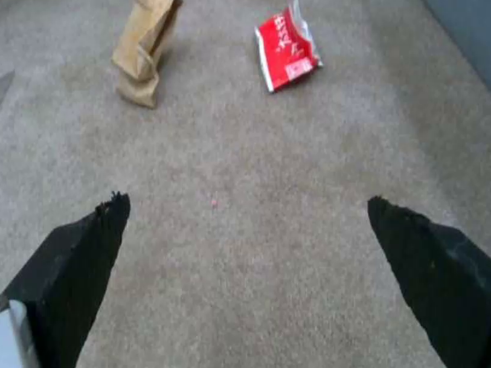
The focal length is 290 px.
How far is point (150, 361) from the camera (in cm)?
26.1
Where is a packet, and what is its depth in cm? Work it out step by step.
Pixel: (287, 46)
Endpoints: (258, 55), (311, 34)
Span in pixels = sqrt((311 - 258)^2 + (55 - 34)^2) = 57 px
Physical span ≈ 9.4 cm
Depth = focal length * physical span / span in pixels = 290 * 9.4 / 57 = 47.8 cm
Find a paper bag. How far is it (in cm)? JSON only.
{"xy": [145, 46], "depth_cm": 44.7}
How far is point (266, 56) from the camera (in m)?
0.50
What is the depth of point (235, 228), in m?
0.33
